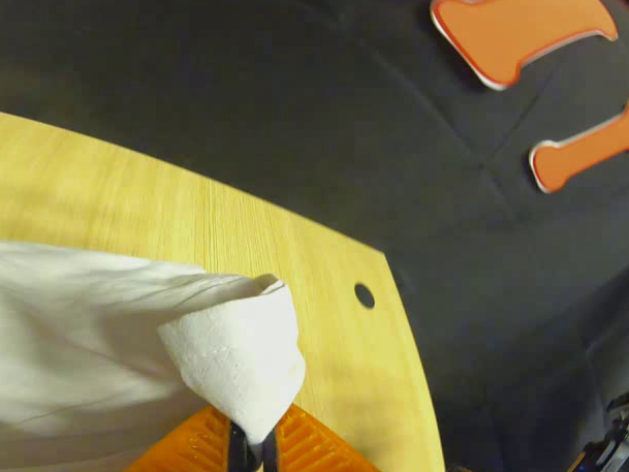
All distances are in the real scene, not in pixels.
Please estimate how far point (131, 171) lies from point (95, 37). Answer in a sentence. It comes to 20.3 cm.
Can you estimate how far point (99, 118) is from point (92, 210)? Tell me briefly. Somewhere around 13.9 cm.
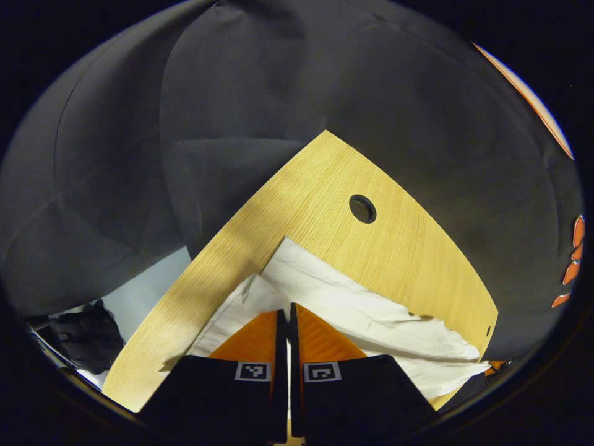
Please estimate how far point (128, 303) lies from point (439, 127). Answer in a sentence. It comes to 116.6 cm.
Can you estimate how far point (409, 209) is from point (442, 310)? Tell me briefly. Somewhere around 24.8 cm.
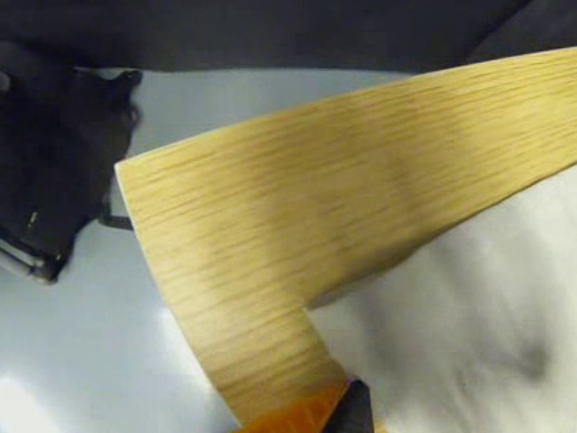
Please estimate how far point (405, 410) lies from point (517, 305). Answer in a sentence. It comes to 6.4 cm.
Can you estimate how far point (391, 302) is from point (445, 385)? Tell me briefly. Somewhere around 4.2 cm.
